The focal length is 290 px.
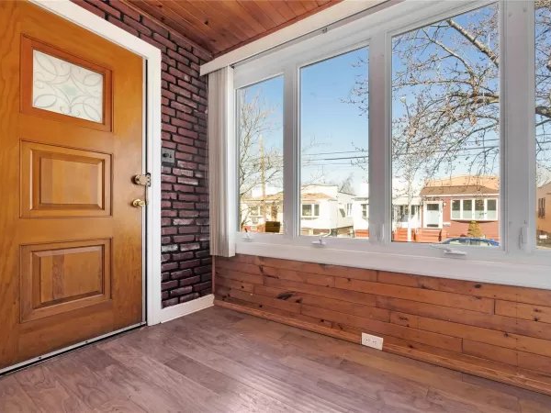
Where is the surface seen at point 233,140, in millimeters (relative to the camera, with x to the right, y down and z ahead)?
(-376, -582, 2570)

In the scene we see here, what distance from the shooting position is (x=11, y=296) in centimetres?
152

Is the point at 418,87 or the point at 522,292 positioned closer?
the point at 522,292

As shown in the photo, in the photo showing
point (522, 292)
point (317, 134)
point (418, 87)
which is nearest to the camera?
point (522, 292)

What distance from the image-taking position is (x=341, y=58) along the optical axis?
2122 millimetres

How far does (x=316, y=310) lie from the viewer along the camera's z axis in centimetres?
216

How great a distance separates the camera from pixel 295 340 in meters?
2.00

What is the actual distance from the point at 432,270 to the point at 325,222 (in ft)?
2.48

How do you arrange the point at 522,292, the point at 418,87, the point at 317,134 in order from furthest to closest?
the point at 317,134, the point at 418,87, the point at 522,292

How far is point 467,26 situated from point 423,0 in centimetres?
29

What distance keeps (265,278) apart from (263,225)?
17.6 inches

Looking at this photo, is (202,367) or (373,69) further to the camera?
(373,69)

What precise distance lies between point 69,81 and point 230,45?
1384 mm

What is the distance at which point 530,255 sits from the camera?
1.52 metres

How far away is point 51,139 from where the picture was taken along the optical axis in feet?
5.48

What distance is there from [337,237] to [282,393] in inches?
41.7

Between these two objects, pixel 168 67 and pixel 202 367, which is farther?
pixel 168 67

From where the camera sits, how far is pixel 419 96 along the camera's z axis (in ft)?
6.07

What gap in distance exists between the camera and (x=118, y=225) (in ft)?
6.56

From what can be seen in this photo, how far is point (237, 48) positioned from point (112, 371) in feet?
8.51

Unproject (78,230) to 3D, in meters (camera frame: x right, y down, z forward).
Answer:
(-1.25, 0.15, 1.79)

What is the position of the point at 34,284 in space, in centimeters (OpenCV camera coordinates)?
(-138, 45, 162)

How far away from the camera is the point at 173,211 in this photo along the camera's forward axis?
2373 millimetres
